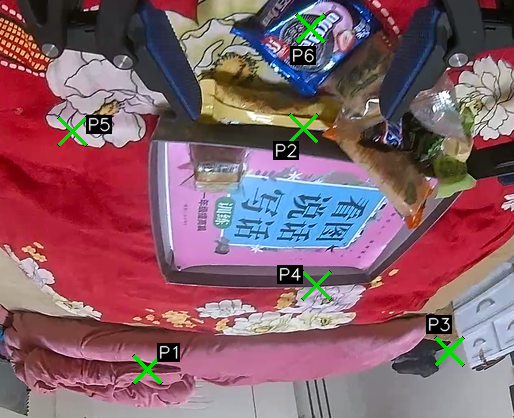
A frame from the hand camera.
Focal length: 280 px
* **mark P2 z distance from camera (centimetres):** 18.6
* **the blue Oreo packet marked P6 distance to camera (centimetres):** 13.0
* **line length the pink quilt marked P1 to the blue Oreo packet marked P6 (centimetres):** 79.6
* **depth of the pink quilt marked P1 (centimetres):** 62.2
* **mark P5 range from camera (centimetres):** 17.8
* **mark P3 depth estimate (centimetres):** 162.3
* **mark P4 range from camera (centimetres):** 38.5
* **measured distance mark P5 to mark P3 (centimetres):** 250.8
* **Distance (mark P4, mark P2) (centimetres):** 26.4
